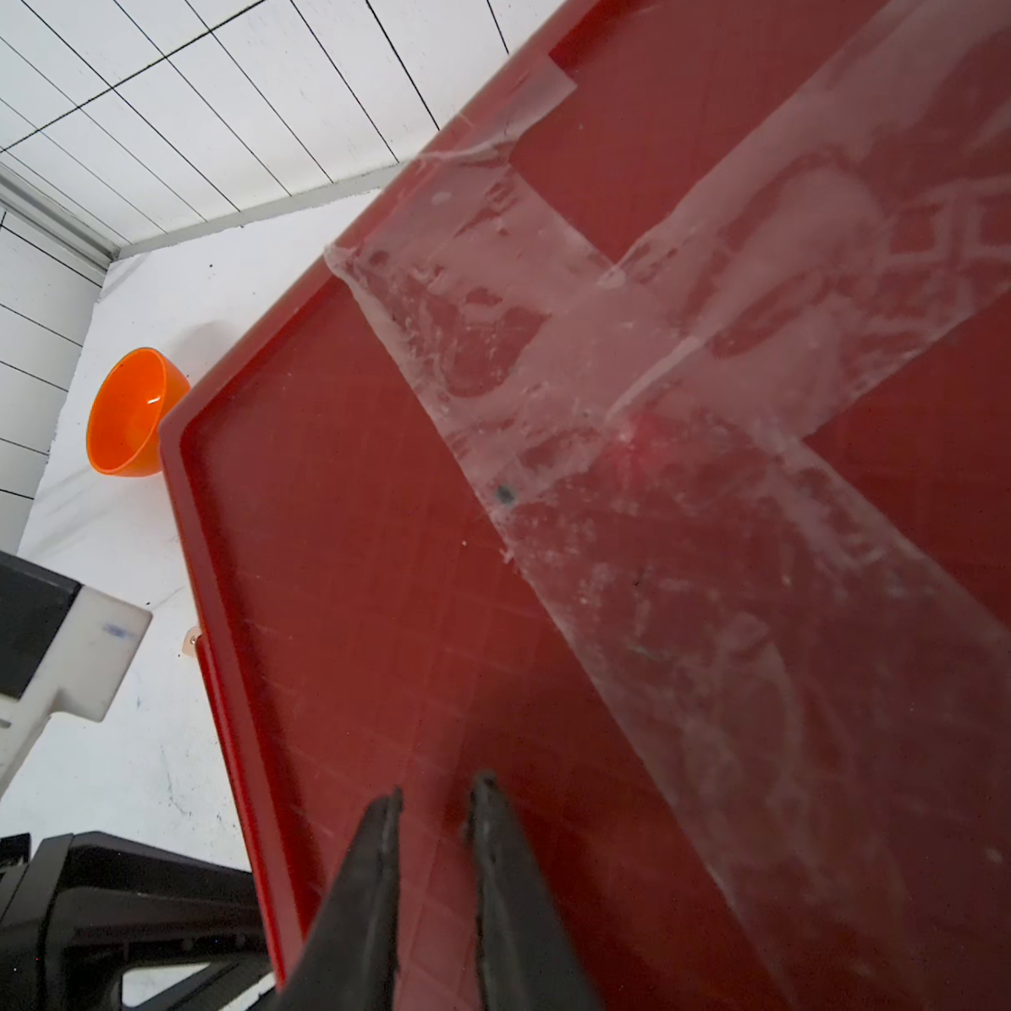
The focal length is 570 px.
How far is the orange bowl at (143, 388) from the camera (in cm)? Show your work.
Physical size: about 11.1 cm
Opposite edges: (112, 474), (157, 351)
Size in pixels = sqrt((157 - 112)^2 + (474 - 351)^2) = 131 px
Depth = focal length * physical size / size in pixels = 570 * 11.1 / 131 = 48.3 cm
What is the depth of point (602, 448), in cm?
10.9
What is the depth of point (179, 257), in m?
0.638
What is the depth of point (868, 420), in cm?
8.9
